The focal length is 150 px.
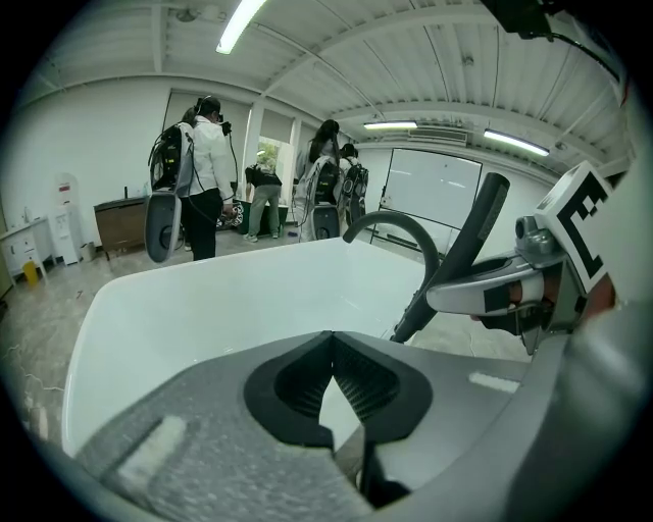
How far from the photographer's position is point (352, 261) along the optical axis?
1.12 meters

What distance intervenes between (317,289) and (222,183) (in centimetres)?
93.4

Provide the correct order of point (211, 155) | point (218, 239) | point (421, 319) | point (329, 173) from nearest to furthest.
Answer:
point (421, 319)
point (211, 155)
point (329, 173)
point (218, 239)

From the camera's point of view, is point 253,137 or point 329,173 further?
point 253,137

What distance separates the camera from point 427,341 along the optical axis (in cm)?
99.6

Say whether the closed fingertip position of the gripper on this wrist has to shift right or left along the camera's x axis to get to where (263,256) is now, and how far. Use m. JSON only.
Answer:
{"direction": "left", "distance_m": 0.325}

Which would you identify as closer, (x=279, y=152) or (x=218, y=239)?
(x=218, y=239)

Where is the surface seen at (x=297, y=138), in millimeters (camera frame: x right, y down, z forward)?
(-666, -2584, 2807)

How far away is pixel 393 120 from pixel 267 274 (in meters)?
3.40

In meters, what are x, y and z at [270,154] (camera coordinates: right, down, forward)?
(-1.256, -2.268, 2.898)

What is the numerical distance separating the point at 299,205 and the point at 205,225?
2.590ft

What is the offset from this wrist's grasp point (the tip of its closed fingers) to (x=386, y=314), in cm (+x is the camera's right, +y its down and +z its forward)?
(37.9, 32.7, 85.8)

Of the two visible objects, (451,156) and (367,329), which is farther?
(451,156)

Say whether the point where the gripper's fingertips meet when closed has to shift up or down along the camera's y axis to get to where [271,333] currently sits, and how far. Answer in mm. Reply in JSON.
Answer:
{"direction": "down", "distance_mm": 368}

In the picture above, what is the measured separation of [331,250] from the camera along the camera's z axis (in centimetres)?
104.5

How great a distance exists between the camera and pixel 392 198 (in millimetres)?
1925

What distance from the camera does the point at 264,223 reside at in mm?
2528

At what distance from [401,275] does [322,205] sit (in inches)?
33.58

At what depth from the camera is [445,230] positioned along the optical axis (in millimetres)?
2843

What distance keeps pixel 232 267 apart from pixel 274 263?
215mm

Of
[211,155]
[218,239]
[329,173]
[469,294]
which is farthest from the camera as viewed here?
[218,239]

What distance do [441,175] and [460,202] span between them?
394 mm

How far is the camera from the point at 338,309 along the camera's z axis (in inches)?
40.94

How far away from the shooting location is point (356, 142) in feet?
12.38

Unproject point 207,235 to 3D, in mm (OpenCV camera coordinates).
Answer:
(-854, -163, 927)

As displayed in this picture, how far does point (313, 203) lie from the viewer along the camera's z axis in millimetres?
1238

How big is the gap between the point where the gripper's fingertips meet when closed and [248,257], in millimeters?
679
